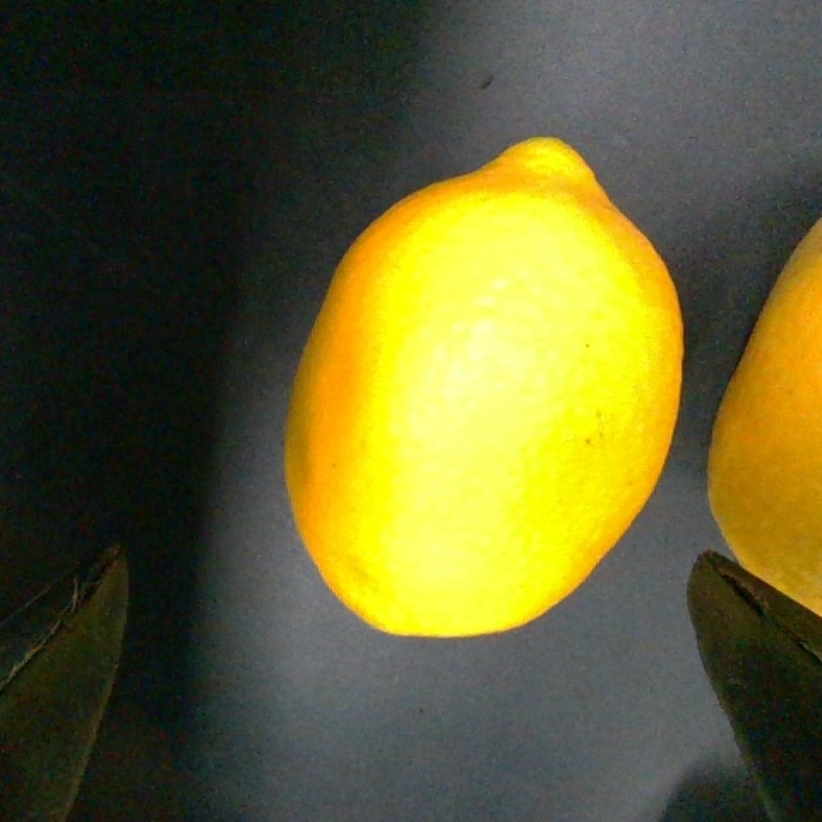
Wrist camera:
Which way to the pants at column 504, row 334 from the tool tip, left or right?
can't see any pants
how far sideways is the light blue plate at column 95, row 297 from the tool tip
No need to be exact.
not found
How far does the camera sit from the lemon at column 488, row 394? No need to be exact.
roughly 9 centimeters
